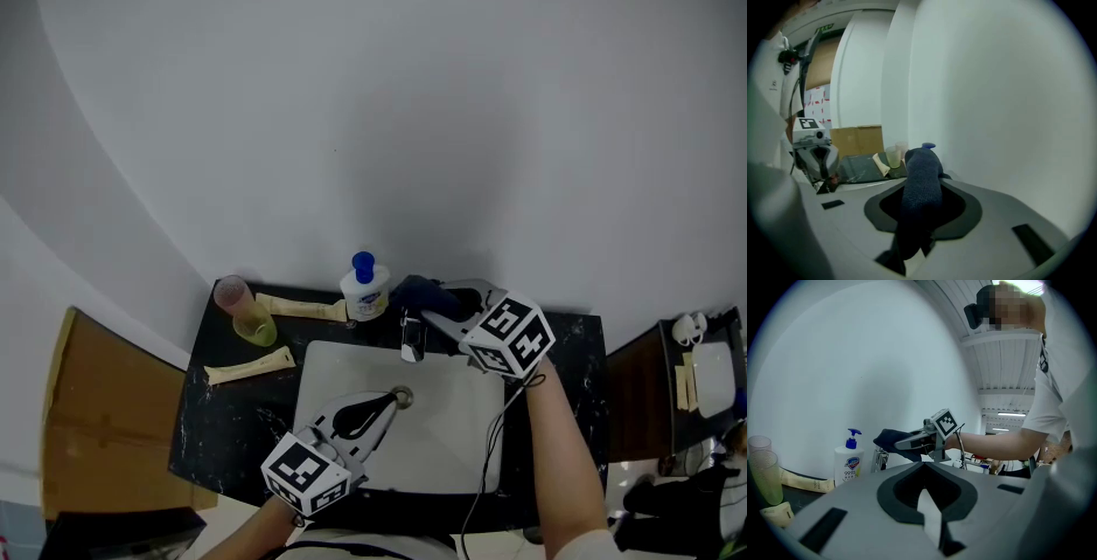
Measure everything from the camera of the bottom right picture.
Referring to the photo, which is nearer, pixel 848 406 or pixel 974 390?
pixel 848 406

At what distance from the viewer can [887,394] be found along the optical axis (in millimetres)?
327

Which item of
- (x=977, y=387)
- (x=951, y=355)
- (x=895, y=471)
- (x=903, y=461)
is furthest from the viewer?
(x=977, y=387)

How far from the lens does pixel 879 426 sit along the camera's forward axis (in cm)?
31.5

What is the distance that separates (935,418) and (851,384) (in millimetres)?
307

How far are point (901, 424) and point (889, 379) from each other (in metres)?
0.214

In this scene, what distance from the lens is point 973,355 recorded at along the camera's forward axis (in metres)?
1.310

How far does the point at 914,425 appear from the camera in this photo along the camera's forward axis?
17.40 inches

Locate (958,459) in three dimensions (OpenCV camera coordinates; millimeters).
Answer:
(528, 567, 1072)

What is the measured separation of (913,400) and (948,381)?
1.553 feet

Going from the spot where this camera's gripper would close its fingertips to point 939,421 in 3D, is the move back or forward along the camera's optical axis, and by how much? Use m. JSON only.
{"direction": "forward", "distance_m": 0.105}

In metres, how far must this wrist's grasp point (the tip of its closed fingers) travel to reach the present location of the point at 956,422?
0.157

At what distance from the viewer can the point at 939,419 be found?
0.216 metres

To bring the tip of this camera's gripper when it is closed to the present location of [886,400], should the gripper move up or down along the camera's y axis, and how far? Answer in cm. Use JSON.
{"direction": "up", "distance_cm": 13.7}

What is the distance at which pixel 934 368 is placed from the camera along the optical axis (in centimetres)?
55.6

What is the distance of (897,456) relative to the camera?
1.250 feet

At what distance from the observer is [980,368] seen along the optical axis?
4.992 feet

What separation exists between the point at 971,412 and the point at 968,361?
3.550 ft

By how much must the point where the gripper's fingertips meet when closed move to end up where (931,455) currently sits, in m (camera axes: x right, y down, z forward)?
(0.022, 0.057, 0.131)

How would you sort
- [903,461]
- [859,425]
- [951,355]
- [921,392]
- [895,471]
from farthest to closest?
[951,355] > [921,392] > [903,461] > [859,425] > [895,471]

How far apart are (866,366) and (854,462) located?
337 mm

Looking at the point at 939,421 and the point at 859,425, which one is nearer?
the point at 939,421

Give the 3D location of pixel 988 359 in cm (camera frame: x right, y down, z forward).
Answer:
(140.9, -130.3, 123.9)

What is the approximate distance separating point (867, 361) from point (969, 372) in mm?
1847

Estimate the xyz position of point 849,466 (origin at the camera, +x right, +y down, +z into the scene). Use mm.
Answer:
(-201, 131, 169)

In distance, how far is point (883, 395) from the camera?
316 mm

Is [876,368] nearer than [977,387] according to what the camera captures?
Yes
